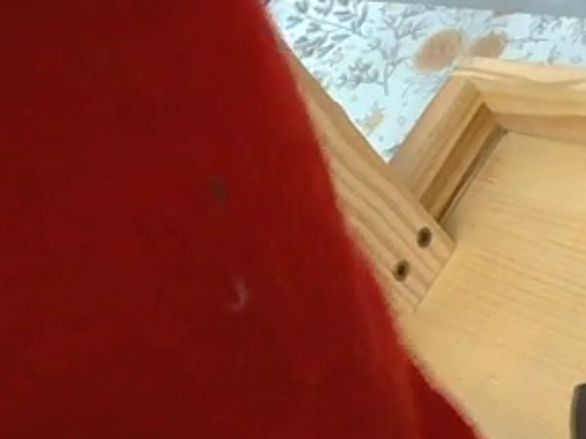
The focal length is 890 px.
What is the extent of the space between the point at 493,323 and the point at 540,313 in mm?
26

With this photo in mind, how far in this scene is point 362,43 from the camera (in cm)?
67.2

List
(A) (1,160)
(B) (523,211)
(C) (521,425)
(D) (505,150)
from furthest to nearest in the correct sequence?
(D) (505,150) > (B) (523,211) > (C) (521,425) > (A) (1,160)

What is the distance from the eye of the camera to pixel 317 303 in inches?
2.99

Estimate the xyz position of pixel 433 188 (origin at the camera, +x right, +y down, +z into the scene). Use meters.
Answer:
(0.079, -0.017, 0.490)

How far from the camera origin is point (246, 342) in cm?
7.1

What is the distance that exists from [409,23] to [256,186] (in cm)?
60.4

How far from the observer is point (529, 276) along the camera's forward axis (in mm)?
436

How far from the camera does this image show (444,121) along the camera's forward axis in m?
0.490

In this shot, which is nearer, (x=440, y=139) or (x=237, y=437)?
(x=237, y=437)

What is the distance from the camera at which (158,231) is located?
2.62 inches

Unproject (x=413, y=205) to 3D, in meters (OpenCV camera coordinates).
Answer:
(0.063, -0.007, 0.460)

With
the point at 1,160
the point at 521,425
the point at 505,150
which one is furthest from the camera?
the point at 505,150

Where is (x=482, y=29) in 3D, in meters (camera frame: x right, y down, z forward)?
(0.129, -0.128, 0.595)

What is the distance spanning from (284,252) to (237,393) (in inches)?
0.47

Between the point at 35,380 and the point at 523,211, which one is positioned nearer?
the point at 35,380

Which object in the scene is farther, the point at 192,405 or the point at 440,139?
the point at 440,139

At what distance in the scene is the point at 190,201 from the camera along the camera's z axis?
67 mm

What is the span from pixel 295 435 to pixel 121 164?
0.088 ft

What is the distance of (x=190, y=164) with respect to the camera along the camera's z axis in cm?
6.7

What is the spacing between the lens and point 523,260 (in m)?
0.446

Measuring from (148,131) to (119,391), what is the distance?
1.9 cm

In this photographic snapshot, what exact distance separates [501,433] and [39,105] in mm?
365
